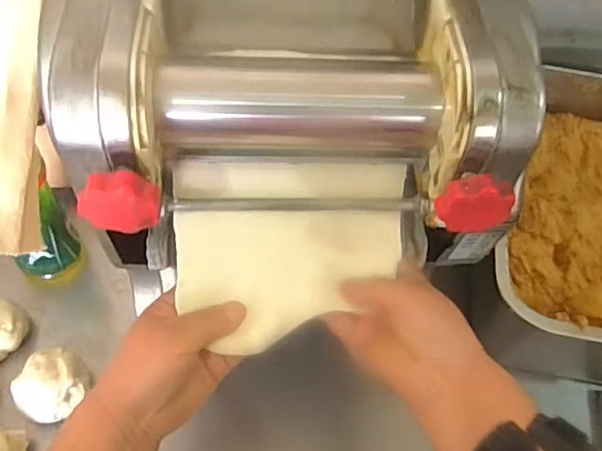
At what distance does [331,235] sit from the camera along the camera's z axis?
41.2 centimetres

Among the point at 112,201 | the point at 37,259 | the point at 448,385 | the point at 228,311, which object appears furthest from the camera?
the point at 37,259

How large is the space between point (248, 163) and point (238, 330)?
12.0cm

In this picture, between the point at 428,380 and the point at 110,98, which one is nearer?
the point at 110,98

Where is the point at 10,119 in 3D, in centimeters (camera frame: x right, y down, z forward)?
(-18.7, -6.8, 36.4)

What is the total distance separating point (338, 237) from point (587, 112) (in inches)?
17.82

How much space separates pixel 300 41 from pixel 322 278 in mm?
172

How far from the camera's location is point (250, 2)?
0.407 m

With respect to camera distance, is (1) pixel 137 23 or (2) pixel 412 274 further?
(2) pixel 412 274

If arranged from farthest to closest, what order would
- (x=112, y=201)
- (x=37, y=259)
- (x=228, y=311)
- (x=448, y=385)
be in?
(x=37, y=259) > (x=228, y=311) > (x=448, y=385) > (x=112, y=201)

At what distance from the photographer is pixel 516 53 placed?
34.1cm

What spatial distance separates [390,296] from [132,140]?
7.52 inches

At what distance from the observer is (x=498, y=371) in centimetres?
35.7

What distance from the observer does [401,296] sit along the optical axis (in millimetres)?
373

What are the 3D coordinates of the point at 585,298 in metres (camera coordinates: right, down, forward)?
(0.250, 0.064, 0.497)

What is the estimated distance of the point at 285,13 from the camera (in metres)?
0.410

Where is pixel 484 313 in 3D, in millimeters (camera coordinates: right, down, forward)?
(212, 101, 651)

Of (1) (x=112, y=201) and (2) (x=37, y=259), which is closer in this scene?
(1) (x=112, y=201)

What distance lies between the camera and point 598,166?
67.7 cm

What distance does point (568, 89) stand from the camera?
2.221 feet

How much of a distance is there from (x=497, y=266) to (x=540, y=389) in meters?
0.204

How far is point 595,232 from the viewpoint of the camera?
58.4 centimetres

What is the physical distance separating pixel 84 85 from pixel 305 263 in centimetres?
18.6
